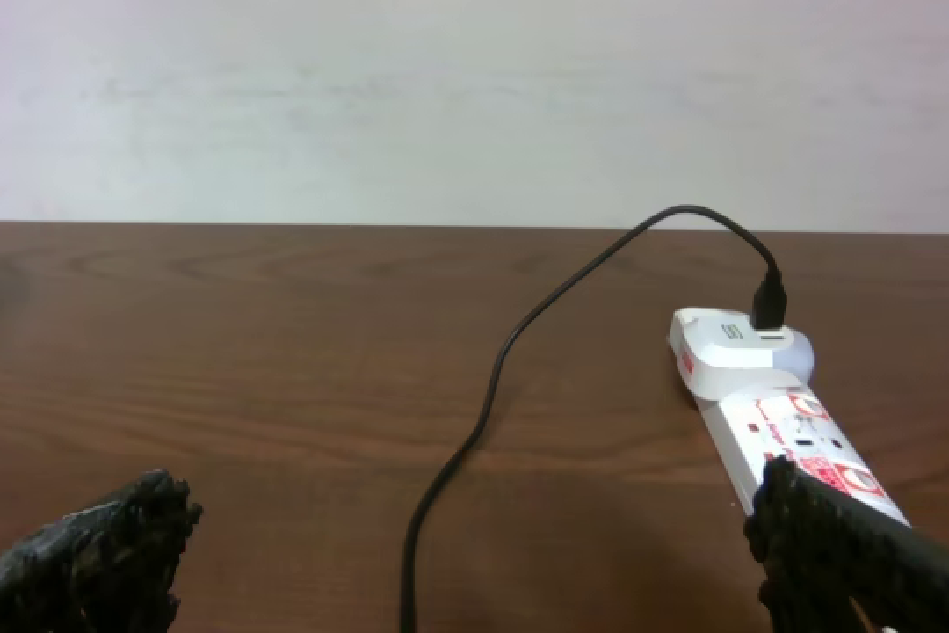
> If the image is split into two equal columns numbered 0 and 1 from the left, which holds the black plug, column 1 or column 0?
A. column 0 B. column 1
B
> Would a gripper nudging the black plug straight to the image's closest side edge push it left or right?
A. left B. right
B
